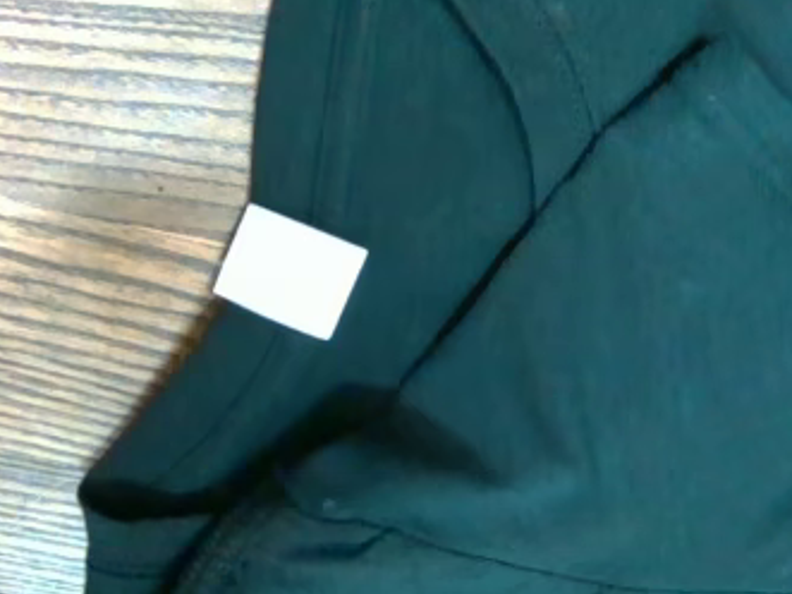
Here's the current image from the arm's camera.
Question: Suppose the black T-shirt near [730, 379] gets bumped rightward in the photo. Does that move it toward the centre?
Answer: no

Question: Would the black T-shirt near [730, 379] be on the right or left hand side of a person looking over the camera's shoulder?
Answer: right

